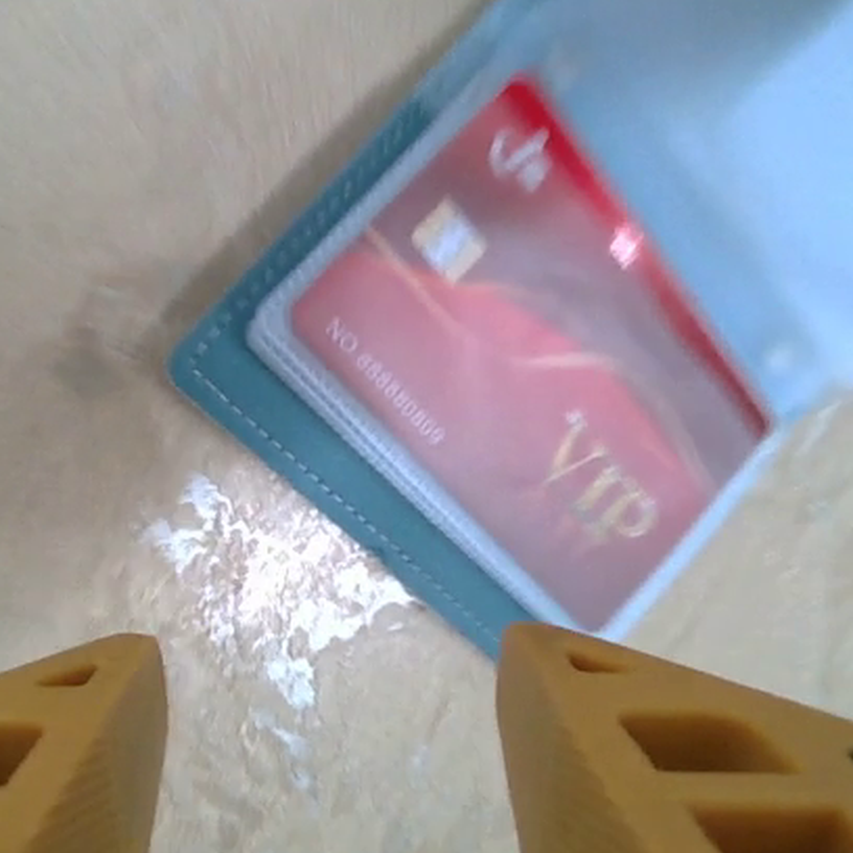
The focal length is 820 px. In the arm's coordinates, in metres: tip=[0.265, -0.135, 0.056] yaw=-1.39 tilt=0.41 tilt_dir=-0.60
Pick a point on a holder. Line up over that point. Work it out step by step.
Holder: pixel (218, 377)
Going straight down, the gripper lands at: (245, 524)
Offset right in the image ≈ -0.004 m
Offset up in the image ≈ 0.026 m
Image right, in the arm's axes = (cos(yaw), sin(yaw)) = (cos(-1.39), sin(-1.39)) = (0.180, -0.984)
Image up, in the arm's axes = (-sin(yaw), cos(yaw)) = (0.984, 0.180)
Move = offset right · image right + offset up · image up = -0.004 · (0.180, -0.984) + 0.026 · (0.984, 0.180) = (0.025, 0.009) m
Goal = tip + move = (0.265, -0.135) + (0.025, 0.009) = (0.290, -0.126) m
Distance to move = √(0.025² + 0.009²) = 0.027 m
Already lined up (within 0.02 m)? 0.027 ≥ 0.02, so no
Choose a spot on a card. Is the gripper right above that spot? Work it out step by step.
Card: pixel (525, 412)
Going straight down, the gripper lands at: (245, 524)
Offset right in the image ≈ 0.045 m
Offset up in the image ≈ 0.019 m
Image right, in the arm's axes = (cos(yaw), sin(yaw)) = (cos(-1.39), sin(-1.39)) = (0.180, -0.984)
Image up, in the arm's axes = (-sin(yaw), cos(yaw)) = (0.984, 0.180)
Move = offset right · image right + offset up · image up = 0.045 · (0.180, -0.984) + 0.019 · (0.984, 0.180) = (0.027, -0.041) m
Goal = tip + move = (0.265, -0.135) + (0.027, -0.041) = (0.292, -0.176) m
Distance to move = √(0.027² + (-0.041)²) = 0.049 m
Lined up (within 0.02 m)? 0.049 ≥ 0.02, so no
